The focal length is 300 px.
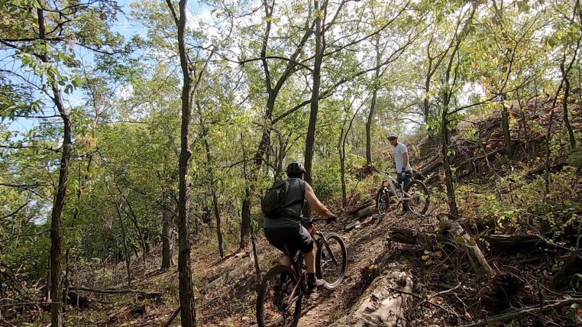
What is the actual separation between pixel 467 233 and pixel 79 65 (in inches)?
306

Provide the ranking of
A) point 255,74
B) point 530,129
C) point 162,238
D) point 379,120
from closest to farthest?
point 530,129 < point 255,74 < point 162,238 < point 379,120

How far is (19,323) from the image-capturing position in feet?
26.2

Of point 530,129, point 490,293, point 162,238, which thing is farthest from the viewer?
point 162,238

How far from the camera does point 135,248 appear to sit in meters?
25.3

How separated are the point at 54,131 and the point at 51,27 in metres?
3.97

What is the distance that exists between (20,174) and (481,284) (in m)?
9.67

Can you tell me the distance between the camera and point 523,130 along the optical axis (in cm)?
934

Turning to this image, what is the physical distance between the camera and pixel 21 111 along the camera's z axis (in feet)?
12.4

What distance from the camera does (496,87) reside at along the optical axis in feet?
20.2

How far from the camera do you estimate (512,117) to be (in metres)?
9.91

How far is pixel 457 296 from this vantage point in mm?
3576

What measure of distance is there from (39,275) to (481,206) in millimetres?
14083

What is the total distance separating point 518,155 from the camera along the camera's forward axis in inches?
346

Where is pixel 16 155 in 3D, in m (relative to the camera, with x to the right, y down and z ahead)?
(-5.03, -0.15, 5.55)

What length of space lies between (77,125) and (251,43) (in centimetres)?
619

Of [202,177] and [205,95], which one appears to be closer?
[202,177]

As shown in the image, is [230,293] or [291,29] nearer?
[230,293]

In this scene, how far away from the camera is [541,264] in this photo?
3.83m

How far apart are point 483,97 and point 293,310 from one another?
4.56 meters

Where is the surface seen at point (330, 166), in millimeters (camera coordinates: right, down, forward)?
(2154, 184, 16688)

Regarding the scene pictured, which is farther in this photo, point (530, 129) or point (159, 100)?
point (159, 100)

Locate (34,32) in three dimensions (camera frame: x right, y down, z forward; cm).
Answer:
(-424, -217, 500)
